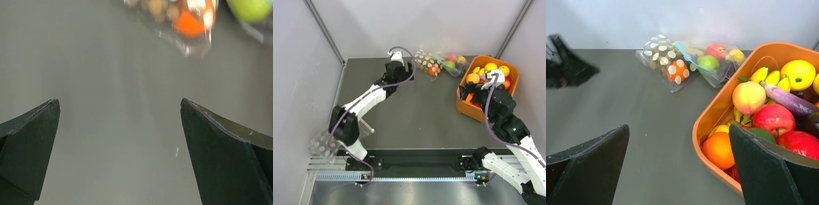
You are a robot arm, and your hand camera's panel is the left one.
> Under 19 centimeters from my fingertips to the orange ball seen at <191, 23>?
Nope.
